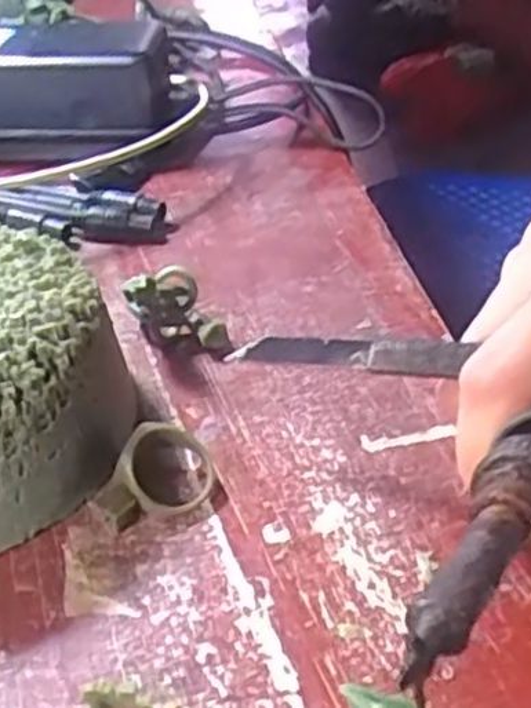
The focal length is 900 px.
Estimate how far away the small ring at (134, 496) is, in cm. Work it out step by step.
Edges: (179, 426), (116, 531)
True size: about 3.2 cm
Size in the image = sqrt((179 - 116)^2 + (531 - 426)^2) = 122 px
Distance = focal length * true size / size in the image = 900 * 3.2 / 122 = 23.6 cm
